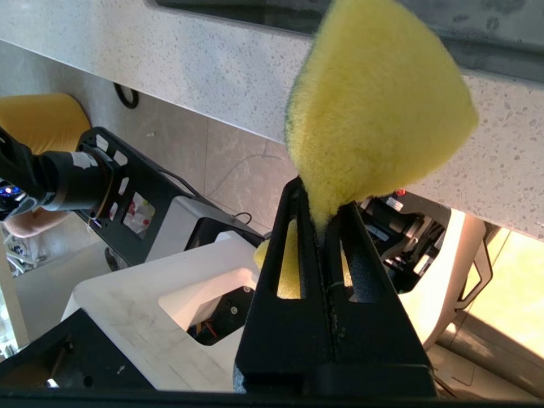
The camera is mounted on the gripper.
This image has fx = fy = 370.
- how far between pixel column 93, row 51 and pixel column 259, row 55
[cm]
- Somewhere around 29.1 cm.
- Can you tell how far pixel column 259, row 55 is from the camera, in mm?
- Maybe 349 mm.
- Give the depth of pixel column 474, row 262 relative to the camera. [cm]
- Roughly 92.7 cm.
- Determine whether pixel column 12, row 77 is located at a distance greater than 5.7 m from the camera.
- nope
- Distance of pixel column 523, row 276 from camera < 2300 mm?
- yep
